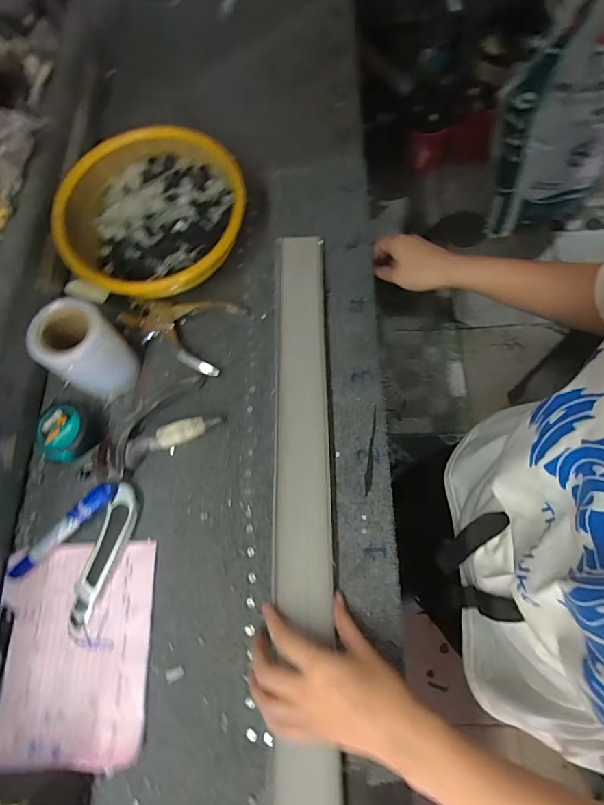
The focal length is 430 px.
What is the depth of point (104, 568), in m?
0.444
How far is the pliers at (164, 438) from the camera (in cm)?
49.2
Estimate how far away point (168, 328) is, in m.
0.546
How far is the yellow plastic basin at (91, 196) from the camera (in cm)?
56.4
